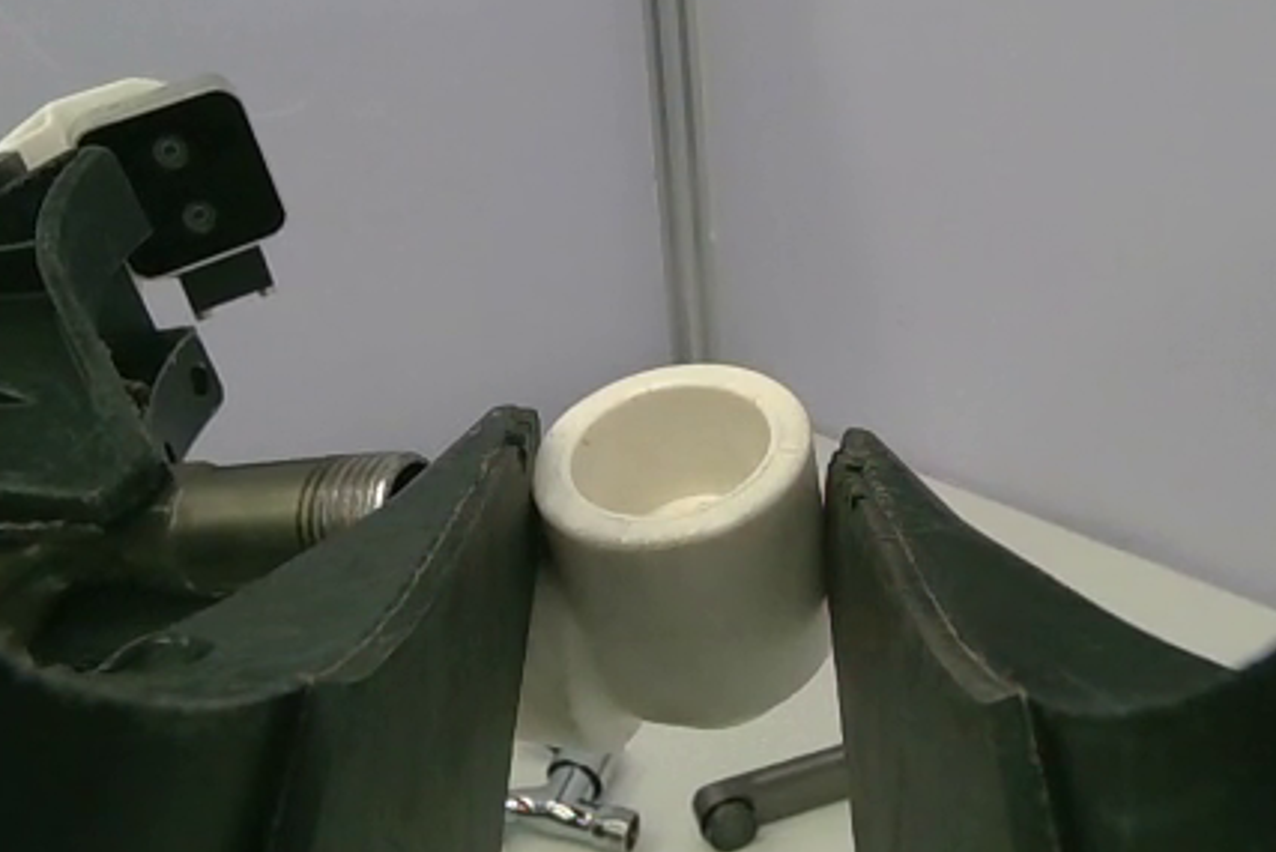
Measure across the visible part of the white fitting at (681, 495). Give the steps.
True size ≈ 4.2 cm
Opposite edges: (675, 720), (686, 365)
Size in the image = √((686 − 675)² + (720 − 365)²) = 355 px
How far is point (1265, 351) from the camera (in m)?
0.623
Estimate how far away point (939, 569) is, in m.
0.095
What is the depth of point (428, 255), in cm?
81.8
